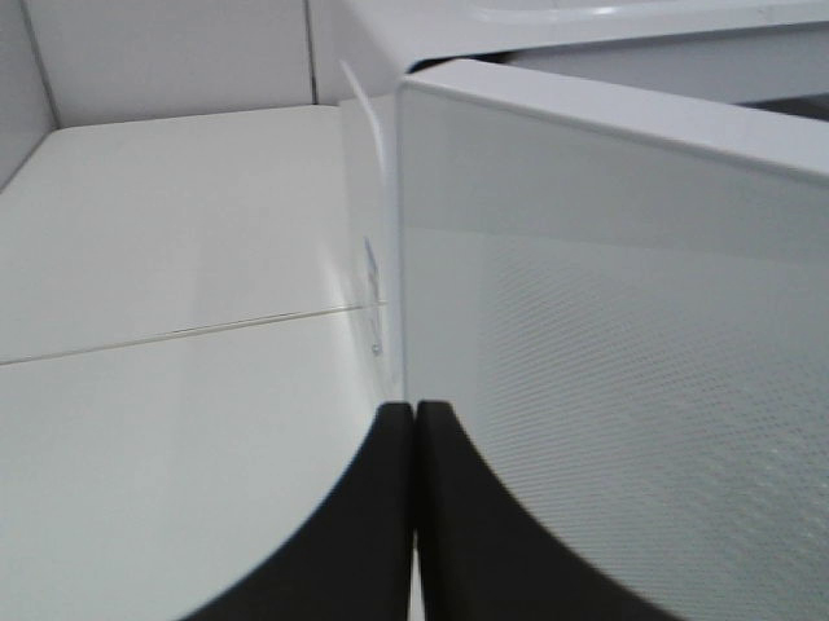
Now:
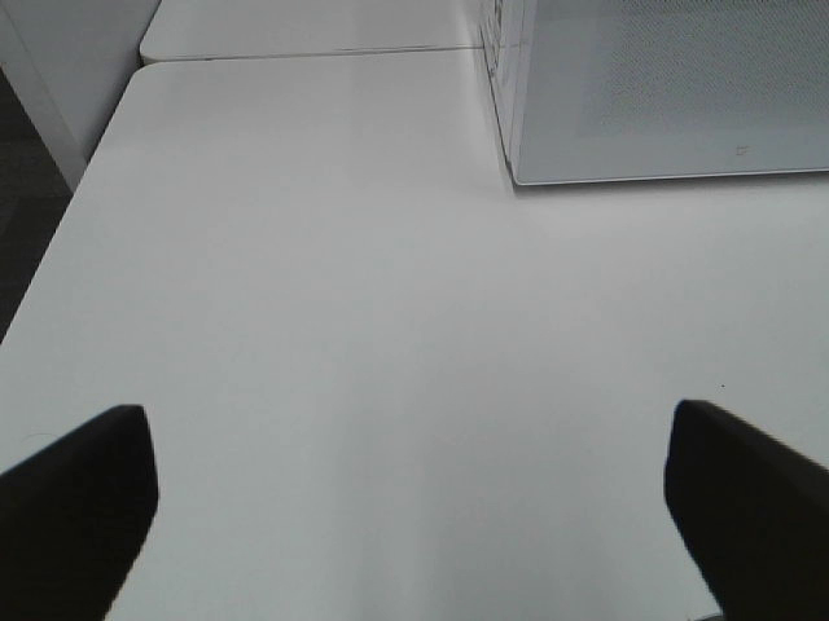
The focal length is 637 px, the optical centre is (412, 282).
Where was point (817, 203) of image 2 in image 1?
out of view
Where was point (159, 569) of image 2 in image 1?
out of view
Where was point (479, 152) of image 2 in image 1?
hidden
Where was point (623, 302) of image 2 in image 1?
out of view
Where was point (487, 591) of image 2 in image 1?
out of view
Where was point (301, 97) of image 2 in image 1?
[106, 417]
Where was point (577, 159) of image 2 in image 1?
hidden
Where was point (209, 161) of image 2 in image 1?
out of view
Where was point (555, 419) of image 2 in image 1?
out of view
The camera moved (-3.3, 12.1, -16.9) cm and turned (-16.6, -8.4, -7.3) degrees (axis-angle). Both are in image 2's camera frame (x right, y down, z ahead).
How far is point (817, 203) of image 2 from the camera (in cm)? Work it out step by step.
Match in image 1: out of view, so can't triangulate
Estimated depth ≈ 50.3 cm
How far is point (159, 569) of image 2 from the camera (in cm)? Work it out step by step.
Match in image 1: out of view, so can't triangulate
Estimated depth ≈ 34.8 cm
